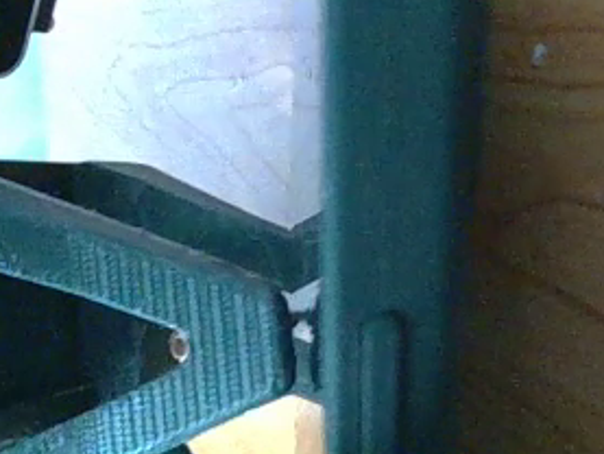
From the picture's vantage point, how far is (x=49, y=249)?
127 mm

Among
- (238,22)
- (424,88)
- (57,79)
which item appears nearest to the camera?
(424,88)

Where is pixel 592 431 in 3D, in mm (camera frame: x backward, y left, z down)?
(-107, -37, 26)

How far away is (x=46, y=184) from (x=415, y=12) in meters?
0.13

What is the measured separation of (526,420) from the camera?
12.0cm

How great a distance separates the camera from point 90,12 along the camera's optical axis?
14.72 inches

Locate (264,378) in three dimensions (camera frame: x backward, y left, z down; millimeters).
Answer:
(-118, 5, 21)

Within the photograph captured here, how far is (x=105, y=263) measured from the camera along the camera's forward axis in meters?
0.12

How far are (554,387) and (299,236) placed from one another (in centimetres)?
6.0

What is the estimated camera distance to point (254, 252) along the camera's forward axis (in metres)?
0.16

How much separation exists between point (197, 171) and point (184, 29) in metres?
0.04

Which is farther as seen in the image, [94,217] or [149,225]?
[149,225]

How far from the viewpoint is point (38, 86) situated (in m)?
0.55

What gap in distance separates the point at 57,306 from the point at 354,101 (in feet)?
0.39

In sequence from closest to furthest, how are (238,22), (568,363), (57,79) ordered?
(568,363) → (238,22) → (57,79)

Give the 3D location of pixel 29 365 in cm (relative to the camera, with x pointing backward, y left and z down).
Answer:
(-16.4, 5.0, 2.6)

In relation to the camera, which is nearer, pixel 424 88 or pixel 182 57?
pixel 424 88

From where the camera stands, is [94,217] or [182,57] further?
[182,57]

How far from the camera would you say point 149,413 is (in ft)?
0.41

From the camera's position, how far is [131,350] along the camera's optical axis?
175mm

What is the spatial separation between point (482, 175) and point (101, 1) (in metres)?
0.27

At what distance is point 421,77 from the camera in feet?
0.21
